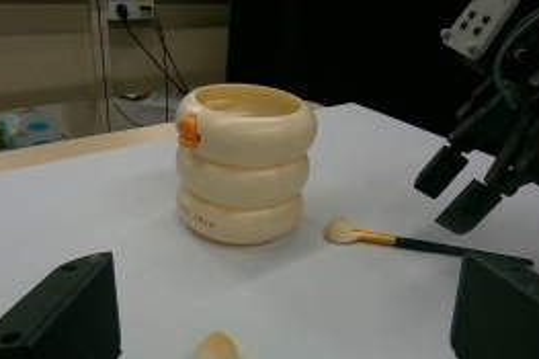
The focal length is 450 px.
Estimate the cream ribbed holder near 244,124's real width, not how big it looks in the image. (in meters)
That'd be about 0.096 m.
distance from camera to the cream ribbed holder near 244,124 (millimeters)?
Maybe 289 mm.
